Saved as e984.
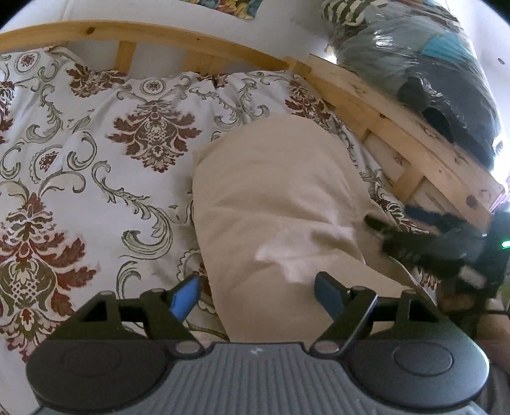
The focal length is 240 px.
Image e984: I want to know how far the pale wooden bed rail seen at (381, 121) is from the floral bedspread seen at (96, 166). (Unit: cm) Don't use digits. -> Fifty-eight centimetres.
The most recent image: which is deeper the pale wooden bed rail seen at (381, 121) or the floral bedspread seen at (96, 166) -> The pale wooden bed rail.
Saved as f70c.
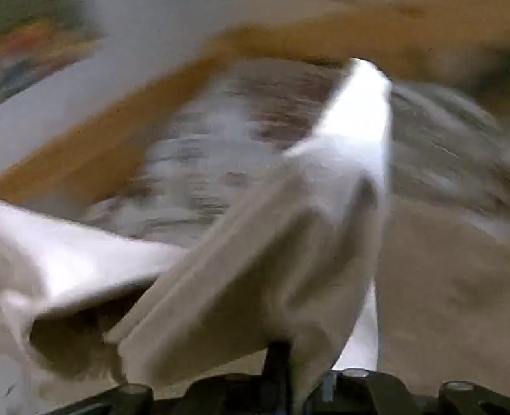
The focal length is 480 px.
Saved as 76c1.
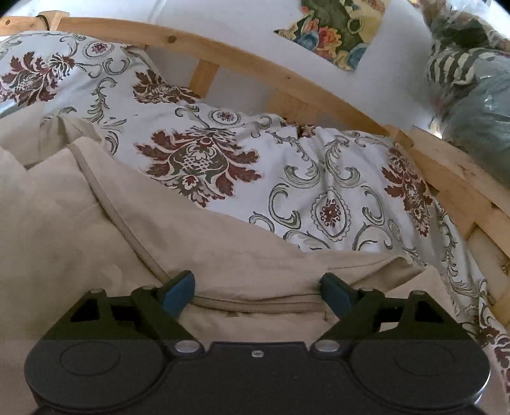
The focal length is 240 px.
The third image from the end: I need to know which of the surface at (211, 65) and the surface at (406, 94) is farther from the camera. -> The surface at (211, 65).
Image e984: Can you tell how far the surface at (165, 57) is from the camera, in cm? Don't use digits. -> Forty-five centimetres.
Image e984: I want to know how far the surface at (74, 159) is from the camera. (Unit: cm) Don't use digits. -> Twenty-four centimetres.
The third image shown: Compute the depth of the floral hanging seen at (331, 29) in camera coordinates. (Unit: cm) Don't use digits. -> Forty-three centimetres.
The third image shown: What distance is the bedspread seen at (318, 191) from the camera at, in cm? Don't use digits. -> Thirty-three centimetres.
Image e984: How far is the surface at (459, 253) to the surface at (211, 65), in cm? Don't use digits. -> Sixty-five centimetres.
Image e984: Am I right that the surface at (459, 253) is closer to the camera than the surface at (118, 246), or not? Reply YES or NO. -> YES.
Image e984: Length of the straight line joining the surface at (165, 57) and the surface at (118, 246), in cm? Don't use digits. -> Fifty centimetres.
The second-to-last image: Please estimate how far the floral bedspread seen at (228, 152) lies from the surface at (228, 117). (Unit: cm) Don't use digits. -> Six centimetres.
